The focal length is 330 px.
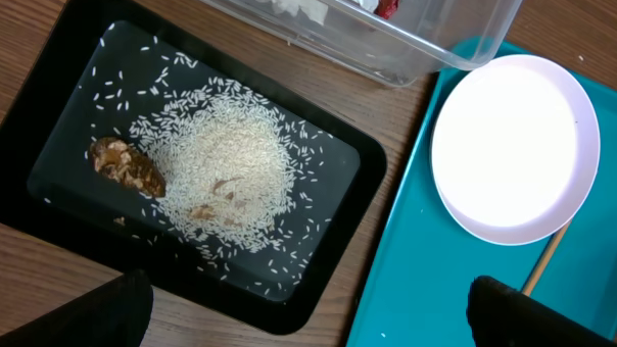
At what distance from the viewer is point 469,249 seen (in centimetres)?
34.3

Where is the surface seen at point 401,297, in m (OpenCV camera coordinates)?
(0.095, 0.126, 0.336)

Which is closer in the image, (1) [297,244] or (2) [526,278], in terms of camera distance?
(1) [297,244]

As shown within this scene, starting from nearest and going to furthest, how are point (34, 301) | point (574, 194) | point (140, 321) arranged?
point (140, 321), point (34, 301), point (574, 194)

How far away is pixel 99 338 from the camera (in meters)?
0.074

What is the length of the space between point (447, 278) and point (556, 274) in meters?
0.133

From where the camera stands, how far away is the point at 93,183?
0.916ft

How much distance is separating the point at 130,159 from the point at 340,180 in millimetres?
179

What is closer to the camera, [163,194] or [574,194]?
[163,194]

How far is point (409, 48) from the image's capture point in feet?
0.741

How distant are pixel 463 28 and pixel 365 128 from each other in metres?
0.116

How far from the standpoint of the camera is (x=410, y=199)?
32.7 cm

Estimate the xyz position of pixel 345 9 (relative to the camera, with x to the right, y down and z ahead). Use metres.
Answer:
(0.023, -0.101, 0.203)

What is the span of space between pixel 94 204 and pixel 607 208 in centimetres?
52.6

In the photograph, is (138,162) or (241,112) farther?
(241,112)

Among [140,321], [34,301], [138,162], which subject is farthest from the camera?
[34,301]

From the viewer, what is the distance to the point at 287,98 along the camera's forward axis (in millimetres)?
289

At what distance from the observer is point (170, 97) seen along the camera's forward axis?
0.281 metres

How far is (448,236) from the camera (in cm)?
33.8

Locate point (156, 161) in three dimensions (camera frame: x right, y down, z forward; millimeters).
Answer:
(-130, -10, 284)

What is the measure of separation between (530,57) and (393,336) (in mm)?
306

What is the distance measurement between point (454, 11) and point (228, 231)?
0.288 m

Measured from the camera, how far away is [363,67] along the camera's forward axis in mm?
303
